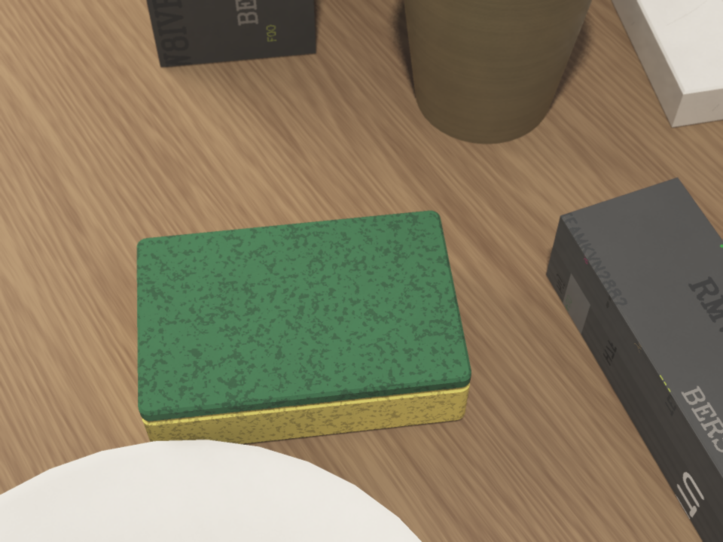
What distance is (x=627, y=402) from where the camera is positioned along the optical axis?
0.37m

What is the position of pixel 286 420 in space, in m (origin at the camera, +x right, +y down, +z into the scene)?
(-0.024, 0.048, 0.358)

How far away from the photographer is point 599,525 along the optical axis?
1.164 feet

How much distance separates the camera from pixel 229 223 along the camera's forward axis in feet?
1.39

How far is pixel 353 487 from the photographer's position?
13.36 inches

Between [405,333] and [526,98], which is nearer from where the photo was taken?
[405,333]

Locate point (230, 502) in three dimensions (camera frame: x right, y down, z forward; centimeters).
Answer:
(-4.1, 7.2, 34.4)

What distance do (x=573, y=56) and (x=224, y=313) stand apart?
20.4 centimetres

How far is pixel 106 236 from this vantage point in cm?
41.9

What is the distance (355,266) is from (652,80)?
0.17m

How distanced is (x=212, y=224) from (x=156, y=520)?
0.407 feet

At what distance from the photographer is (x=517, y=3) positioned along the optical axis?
0.37 m

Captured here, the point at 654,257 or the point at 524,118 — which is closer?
the point at 654,257

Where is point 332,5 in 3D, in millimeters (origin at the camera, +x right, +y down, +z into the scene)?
(-13, -118, 491)

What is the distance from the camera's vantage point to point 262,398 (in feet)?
1.14

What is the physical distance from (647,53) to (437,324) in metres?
0.17

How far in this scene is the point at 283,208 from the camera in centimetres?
42.7

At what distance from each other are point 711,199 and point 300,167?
0.528ft

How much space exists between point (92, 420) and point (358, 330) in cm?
9.7

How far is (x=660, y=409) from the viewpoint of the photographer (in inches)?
13.78

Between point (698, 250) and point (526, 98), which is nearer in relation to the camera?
point (698, 250)
